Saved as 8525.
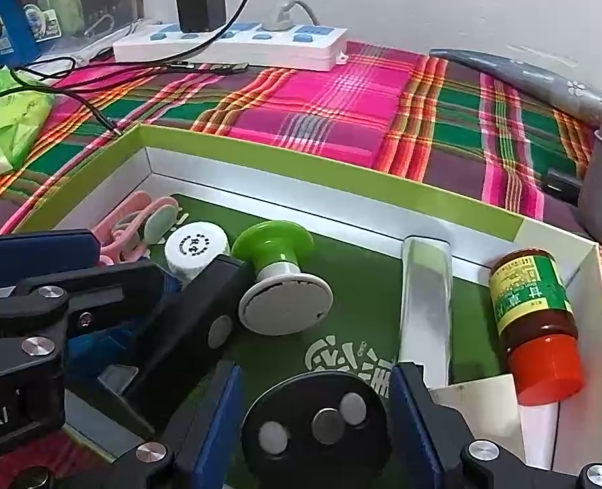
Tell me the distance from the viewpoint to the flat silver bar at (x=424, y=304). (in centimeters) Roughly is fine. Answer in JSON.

{"estimate_cm": 15}

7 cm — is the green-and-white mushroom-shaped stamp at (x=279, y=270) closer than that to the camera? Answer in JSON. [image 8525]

{"estimate": false}

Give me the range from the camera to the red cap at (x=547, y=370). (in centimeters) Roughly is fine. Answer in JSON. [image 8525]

{"estimate_cm": 11}

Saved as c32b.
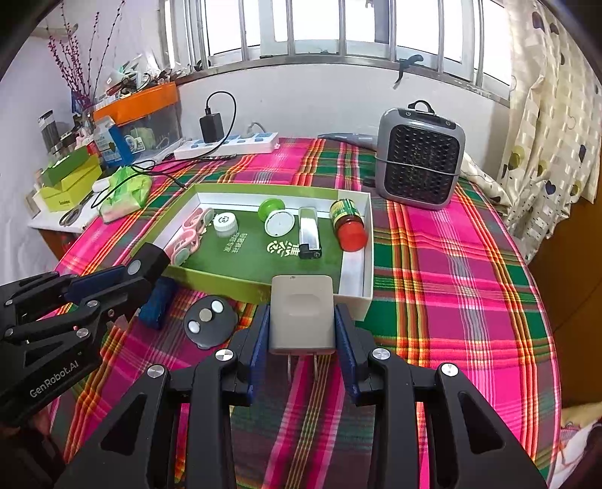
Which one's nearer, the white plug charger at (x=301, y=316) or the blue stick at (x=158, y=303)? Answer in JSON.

{"estimate": "white plug charger"}

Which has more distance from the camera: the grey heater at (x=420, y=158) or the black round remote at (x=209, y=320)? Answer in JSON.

{"estimate": "grey heater"}

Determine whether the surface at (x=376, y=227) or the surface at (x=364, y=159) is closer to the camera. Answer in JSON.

{"estimate": "surface at (x=376, y=227)"}

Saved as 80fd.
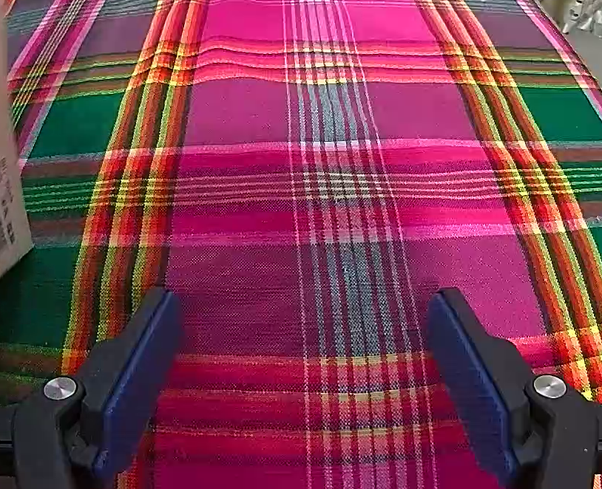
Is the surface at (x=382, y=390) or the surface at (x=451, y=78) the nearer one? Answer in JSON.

{"estimate": "surface at (x=382, y=390)"}

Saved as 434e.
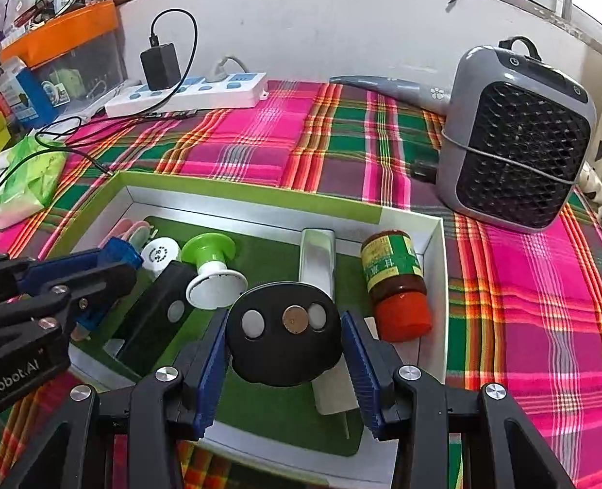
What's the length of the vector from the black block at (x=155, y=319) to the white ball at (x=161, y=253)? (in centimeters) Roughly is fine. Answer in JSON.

{"estimate_cm": 5}

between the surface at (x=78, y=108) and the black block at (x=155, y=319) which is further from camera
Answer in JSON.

{"estimate": "surface at (x=78, y=108)"}

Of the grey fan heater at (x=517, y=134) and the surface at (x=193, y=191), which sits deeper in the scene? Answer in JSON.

{"estimate": "surface at (x=193, y=191)"}

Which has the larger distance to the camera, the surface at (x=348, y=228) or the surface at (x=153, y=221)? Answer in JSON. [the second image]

{"estimate": "surface at (x=153, y=221)"}

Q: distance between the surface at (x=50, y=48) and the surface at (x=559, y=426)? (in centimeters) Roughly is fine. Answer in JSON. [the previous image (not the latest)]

{"estimate_cm": 25}

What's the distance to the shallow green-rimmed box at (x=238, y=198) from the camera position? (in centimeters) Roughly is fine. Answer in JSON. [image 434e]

{"estimate_cm": 19}

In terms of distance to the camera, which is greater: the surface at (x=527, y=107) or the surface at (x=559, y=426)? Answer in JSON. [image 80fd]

{"estimate": "surface at (x=527, y=107)"}

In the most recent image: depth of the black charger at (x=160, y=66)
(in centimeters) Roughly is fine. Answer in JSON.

{"estimate_cm": 33}

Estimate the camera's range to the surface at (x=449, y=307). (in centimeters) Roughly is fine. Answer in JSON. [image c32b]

{"estimate_cm": 18}

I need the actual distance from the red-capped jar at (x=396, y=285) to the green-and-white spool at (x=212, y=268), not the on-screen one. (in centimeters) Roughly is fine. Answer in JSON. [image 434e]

{"estimate_cm": 9}

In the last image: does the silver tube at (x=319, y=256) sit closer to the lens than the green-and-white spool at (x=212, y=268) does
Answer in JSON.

{"estimate": false}

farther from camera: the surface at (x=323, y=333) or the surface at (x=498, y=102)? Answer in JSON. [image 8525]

{"estimate": "surface at (x=498, y=102)"}

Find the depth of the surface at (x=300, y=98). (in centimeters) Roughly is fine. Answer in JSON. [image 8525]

{"estimate_cm": 31}

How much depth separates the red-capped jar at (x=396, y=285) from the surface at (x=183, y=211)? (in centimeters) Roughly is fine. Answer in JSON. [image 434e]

{"estimate_cm": 8}

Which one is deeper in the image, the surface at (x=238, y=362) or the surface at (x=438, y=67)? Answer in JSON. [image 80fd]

{"estimate": "surface at (x=438, y=67)"}

